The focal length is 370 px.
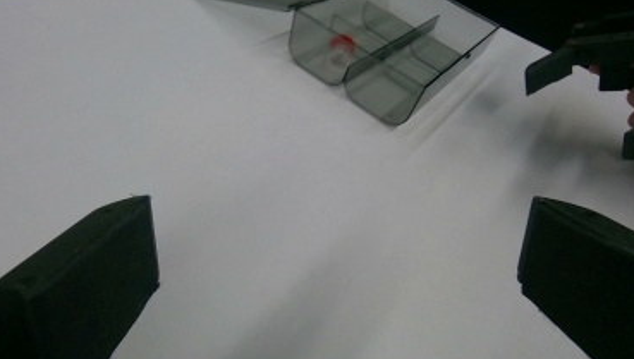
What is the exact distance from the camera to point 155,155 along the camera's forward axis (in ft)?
0.746

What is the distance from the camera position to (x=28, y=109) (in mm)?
224

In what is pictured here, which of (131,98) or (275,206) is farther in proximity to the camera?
(131,98)

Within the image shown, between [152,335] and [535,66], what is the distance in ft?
1.070

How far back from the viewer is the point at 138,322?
0.546ft

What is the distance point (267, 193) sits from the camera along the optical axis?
0.760ft

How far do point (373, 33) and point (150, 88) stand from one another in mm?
236

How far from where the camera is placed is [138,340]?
0.162 meters

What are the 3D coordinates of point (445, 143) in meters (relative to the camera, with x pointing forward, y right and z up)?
(0.308, 0.105, 0.029)

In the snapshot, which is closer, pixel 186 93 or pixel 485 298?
pixel 485 298

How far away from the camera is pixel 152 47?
29.2cm

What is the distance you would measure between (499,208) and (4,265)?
0.299 meters

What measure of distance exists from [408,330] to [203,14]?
1.023ft

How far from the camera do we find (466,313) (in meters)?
0.213

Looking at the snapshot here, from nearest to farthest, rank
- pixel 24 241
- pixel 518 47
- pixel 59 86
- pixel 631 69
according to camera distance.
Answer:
pixel 24 241
pixel 59 86
pixel 631 69
pixel 518 47

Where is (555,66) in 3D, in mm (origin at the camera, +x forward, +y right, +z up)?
(301, 189, 90)

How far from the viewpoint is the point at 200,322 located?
0.571 feet

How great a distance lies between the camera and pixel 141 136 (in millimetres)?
234

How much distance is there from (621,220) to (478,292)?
0.545ft

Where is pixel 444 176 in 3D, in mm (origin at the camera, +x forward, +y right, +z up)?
(283, 95, 3)

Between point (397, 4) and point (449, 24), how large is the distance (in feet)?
0.205

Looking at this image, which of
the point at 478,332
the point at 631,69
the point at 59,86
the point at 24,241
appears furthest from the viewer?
the point at 631,69
